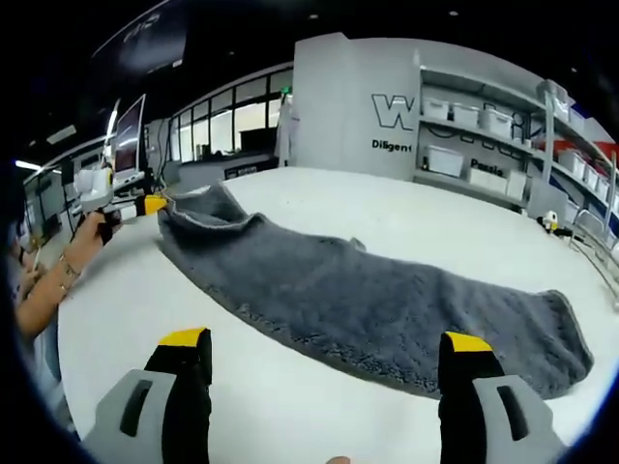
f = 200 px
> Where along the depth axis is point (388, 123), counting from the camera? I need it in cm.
Looks like 213.6 cm.
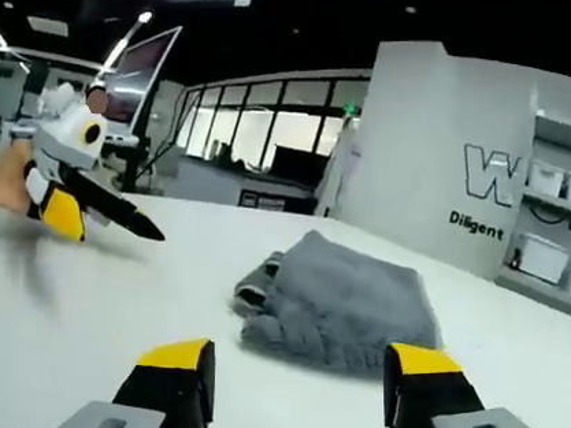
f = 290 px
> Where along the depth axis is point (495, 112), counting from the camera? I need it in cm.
Looks like 197.8 cm.
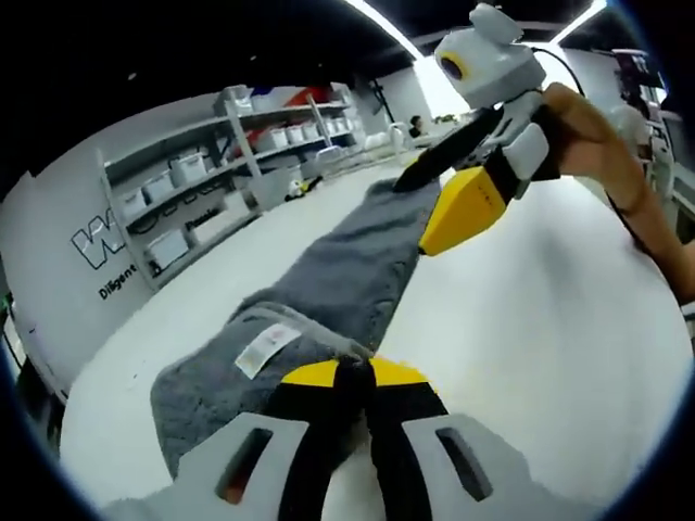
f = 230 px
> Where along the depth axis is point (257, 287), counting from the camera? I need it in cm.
Looks like 32.0 cm.
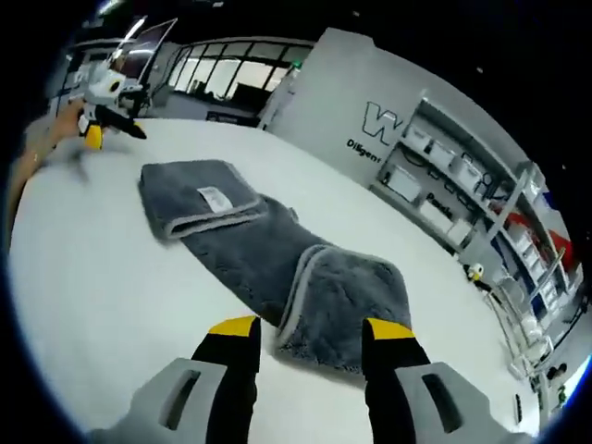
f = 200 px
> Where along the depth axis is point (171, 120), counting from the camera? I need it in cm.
Looks like 52.8 cm.
